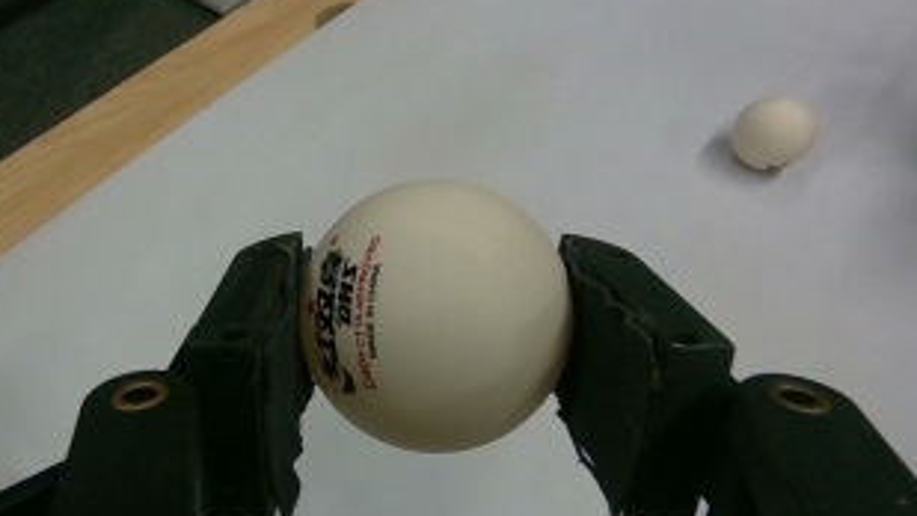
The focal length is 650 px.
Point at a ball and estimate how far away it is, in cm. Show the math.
Location: (776, 126)
Endpoints: (773, 99), (773, 167)
Size in pixels = 167 − 99 = 68 px
True size ≈ 3.6 cm
Distance = focal length × true size / size in pixels = 650 × 3.6 / 68 = 34.4 cm
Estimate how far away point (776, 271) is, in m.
0.321
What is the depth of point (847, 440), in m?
0.063
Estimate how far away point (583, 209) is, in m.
0.352
